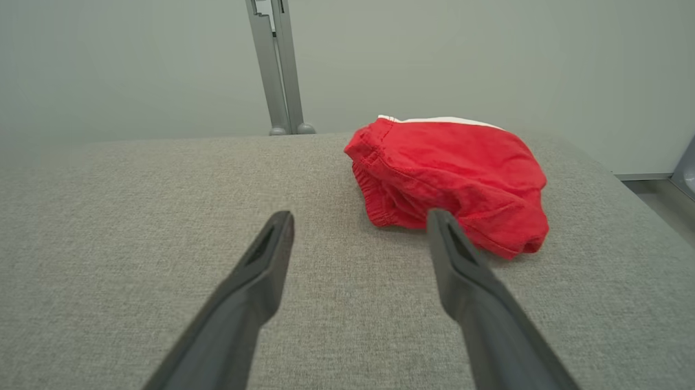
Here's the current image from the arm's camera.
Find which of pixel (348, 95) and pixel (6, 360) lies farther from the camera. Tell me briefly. From the camera's viewpoint, the farther of pixel (348, 95) and pixel (6, 360) is pixel (348, 95).
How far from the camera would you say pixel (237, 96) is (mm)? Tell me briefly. From where the picture was taken, pixel (237, 96) is about 679mm away.
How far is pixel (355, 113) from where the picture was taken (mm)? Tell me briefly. From the viewpoint of this photo, pixel (355, 113) is 709mm away.
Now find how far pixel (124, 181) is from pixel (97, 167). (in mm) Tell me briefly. A straight line from pixel (97, 167) to pixel (124, 181) would be 59mm long.
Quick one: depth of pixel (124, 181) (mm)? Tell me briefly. Pixel (124, 181) lies at roughly 331mm from the camera.
